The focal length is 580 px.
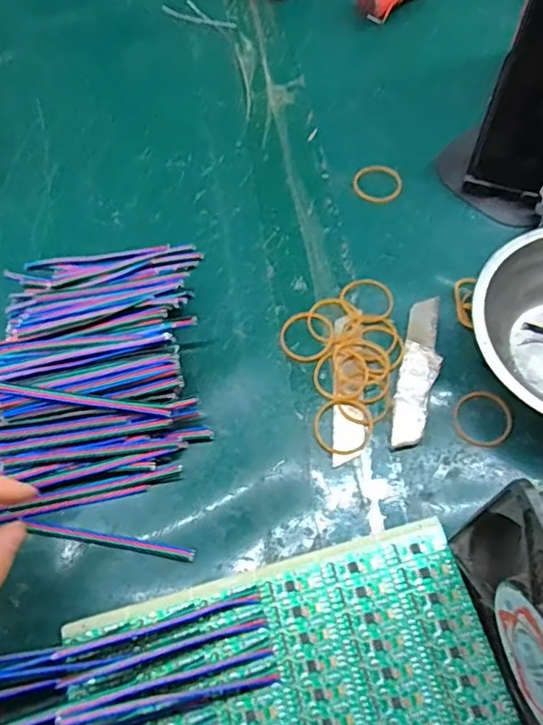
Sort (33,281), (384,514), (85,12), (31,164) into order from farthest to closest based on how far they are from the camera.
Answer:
(85,12) > (31,164) > (33,281) > (384,514)

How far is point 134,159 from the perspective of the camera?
0.438m

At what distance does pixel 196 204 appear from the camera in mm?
414

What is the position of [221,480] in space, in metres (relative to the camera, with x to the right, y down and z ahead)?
(-0.028, 0.065, 0.319)

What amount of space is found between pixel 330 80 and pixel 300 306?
217mm

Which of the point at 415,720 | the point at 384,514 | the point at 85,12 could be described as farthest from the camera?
the point at 85,12

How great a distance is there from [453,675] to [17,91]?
1.702 ft

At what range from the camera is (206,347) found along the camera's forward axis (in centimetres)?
36.0

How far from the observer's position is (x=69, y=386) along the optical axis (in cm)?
31.4

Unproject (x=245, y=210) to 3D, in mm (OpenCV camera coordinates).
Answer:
(-19, -107, 407)

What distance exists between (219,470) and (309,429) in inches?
2.19

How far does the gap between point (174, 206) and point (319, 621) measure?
0.291 m

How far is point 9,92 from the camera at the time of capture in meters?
0.480

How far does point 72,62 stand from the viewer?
1.616ft

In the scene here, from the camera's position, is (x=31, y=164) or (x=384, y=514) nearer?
(x=384, y=514)

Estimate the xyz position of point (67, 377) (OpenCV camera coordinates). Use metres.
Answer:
(-0.112, 0.008, 0.317)

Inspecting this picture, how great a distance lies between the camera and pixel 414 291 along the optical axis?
0.367 metres

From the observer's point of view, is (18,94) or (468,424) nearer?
(468,424)

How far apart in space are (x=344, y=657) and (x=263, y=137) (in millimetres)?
354

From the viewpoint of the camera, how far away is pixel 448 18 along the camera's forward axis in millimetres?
498

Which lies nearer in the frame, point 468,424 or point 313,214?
point 468,424

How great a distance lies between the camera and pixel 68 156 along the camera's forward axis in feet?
1.458
